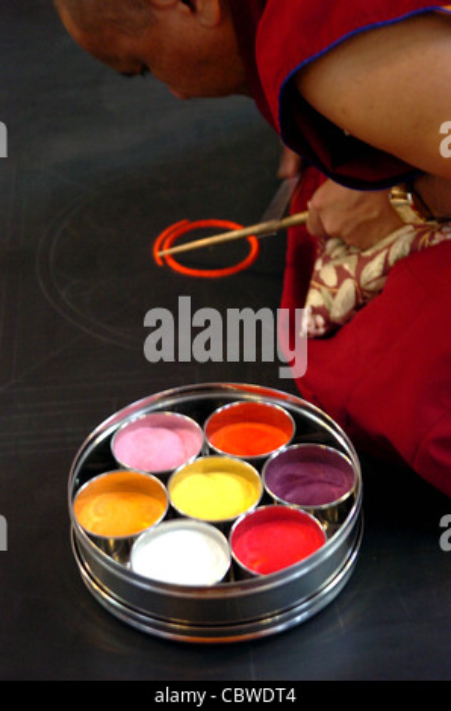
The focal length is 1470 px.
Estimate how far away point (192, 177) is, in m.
1.409
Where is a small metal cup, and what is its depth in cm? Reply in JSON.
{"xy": [182, 554], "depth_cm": 99.8}
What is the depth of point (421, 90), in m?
0.928
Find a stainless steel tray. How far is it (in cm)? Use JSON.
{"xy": [229, 595], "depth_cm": 95.4}
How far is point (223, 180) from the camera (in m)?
1.402
